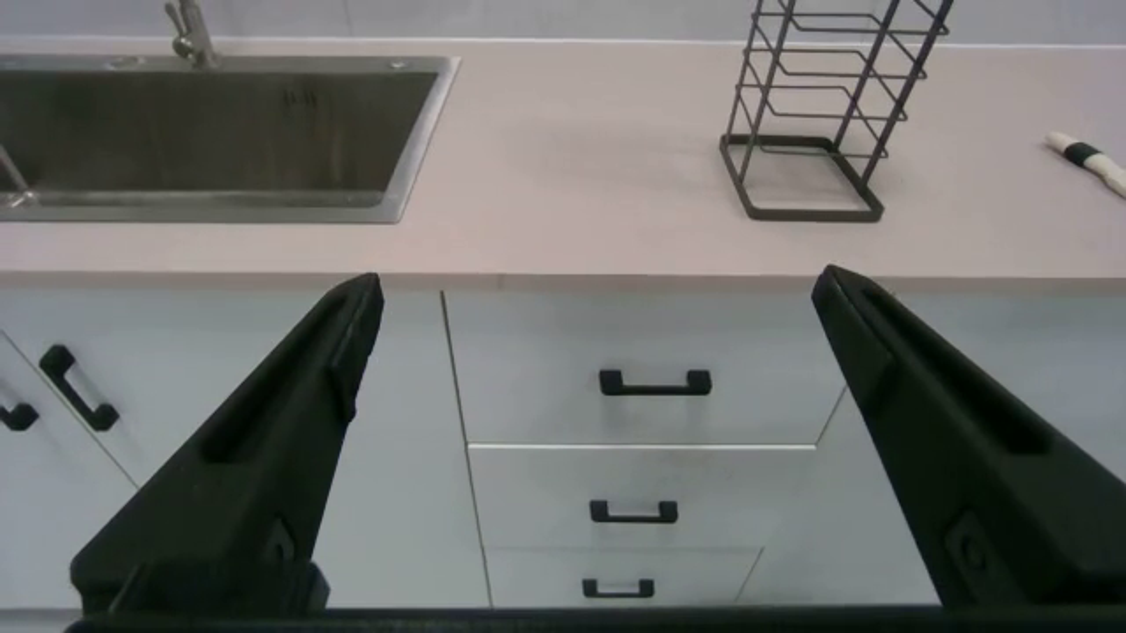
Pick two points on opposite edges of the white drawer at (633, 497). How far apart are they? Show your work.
True span: about 36.6 cm
Edges: (475, 496), (790, 498)
Span in the image = sqrt((790 - 475)^2 + (498 - 496)^2) = 315 px
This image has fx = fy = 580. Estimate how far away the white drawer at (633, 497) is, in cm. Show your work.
Depth = focal length * true span / span in the image = 580 * 36.6 / 315 = 67.4 cm
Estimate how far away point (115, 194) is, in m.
0.830
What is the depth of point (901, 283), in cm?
41.9
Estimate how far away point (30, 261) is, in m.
0.436
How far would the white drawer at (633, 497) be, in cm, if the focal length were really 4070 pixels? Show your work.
Depth = focal length * true span / span in the image = 4070 * 36.6 / 315 = 472.9 cm
